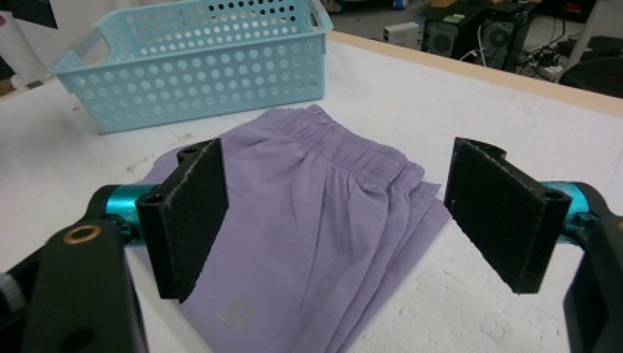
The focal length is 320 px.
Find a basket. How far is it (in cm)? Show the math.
Location: (199, 62)
Opposite edges: (61, 80), (325, 37)
Size in the image = sqrt((325 - 61)^2 + (80 - 37)^2) = 267 px
Real size: about 27.3 cm
Depth = focal length * real size / size in the image = 320 * 27.3 / 267 = 32.7 cm
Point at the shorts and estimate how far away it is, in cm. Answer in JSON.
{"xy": [309, 214], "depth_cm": 24.4}
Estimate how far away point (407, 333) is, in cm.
18.9
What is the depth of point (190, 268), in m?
0.083
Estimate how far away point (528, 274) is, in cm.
7.8
